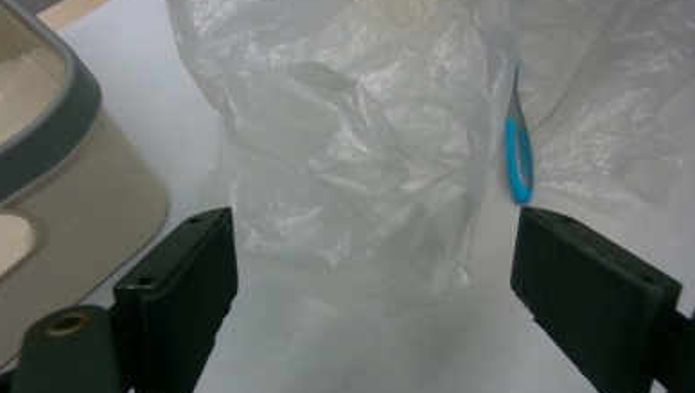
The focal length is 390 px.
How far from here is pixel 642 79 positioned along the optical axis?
0.728ft

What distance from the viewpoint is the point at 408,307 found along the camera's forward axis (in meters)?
0.173

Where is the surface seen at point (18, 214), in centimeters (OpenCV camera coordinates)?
(-12.0, 0.7, 14.0)

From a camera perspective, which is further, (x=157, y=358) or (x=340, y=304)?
(x=340, y=304)

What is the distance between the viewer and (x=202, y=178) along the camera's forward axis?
0.226m

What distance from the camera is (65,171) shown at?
5.70 inches

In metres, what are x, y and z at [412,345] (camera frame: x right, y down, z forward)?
(0.027, 0.063, 0.164)

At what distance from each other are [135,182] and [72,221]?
32mm

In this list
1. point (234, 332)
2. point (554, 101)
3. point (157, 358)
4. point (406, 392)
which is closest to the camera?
point (157, 358)

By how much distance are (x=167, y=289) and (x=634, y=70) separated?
10.58 inches

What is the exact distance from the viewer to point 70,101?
0.457ft

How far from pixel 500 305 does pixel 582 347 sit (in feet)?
0.307

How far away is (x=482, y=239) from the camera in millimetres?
185

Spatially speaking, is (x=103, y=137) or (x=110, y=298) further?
(x=110, y=298)

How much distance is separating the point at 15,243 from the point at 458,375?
18.2 centimetres

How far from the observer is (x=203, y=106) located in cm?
25.8

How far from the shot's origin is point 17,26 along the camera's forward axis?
0.905 ft

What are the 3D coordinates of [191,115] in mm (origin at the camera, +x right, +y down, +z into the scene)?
(-102, -53, 255)

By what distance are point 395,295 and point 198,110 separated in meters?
0.177

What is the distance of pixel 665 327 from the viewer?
64 mm

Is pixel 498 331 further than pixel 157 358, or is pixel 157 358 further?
pixel 498 331

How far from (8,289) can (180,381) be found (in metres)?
0.137

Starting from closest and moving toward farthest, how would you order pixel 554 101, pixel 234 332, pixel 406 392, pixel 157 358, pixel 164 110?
1. pixel 157 358
2. pixel 406 392
3. pixel 234 332
4. pixel 554 101
5. pixel 164 110
